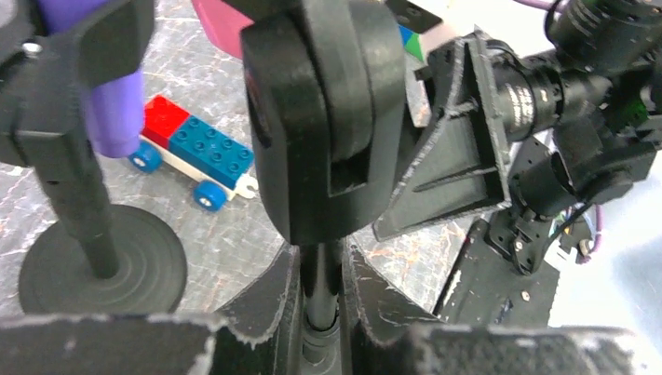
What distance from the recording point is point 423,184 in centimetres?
23.6

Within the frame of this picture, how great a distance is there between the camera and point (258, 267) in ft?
1.12

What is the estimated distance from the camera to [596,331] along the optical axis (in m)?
0.03

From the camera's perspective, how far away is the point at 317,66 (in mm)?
67

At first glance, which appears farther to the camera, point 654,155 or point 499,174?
point 654,155

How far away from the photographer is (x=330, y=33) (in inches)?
2.61

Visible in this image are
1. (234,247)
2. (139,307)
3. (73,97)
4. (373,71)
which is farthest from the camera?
(234,247)

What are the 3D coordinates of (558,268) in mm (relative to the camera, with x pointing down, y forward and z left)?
(94, 462, -262)

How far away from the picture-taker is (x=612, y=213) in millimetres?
544

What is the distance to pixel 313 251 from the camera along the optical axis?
110 millimetres

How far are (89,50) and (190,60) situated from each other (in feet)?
1.01

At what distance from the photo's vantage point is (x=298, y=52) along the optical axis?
0.221 feet

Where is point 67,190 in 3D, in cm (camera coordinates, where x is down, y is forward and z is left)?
(0.1, 16.0, 10.6)

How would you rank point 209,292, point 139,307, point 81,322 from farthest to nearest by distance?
point 209,292, point 139,307, point 81,322

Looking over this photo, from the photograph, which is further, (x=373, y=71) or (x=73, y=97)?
(x=73, y=97)

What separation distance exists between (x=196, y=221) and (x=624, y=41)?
1.058 feet

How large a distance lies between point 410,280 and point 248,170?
0.19 meters

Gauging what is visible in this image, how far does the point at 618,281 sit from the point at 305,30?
0.57m

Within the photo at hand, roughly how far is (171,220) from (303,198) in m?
0.28

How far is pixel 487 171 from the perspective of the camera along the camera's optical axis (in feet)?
0.77

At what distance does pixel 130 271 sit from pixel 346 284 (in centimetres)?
24.3

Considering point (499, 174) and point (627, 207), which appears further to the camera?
point (627, 207)

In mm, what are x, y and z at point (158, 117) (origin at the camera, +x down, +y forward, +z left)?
(-56, 321, 138)
